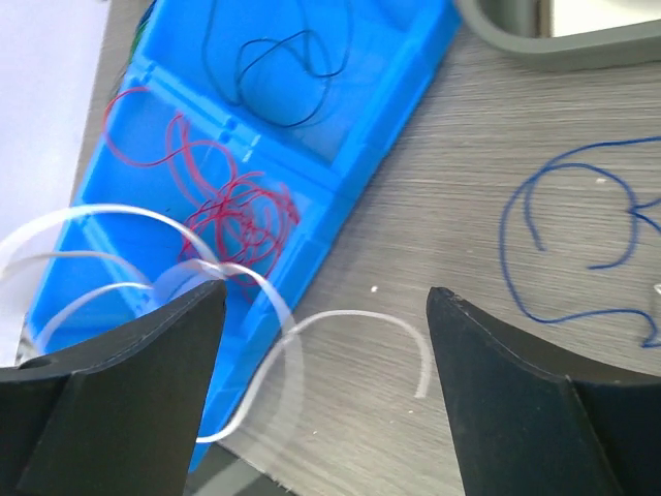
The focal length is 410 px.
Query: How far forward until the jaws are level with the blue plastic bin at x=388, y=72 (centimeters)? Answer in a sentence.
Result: To be level with the blue plastic bin at x=388, y=72, the gripper must still advance 19.2 centimeters.
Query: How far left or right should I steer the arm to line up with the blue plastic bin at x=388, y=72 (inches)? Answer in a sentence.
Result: To be in line with the blue plastic bin at x=388, y=72, the fingertips should slide 1.6 inches right.
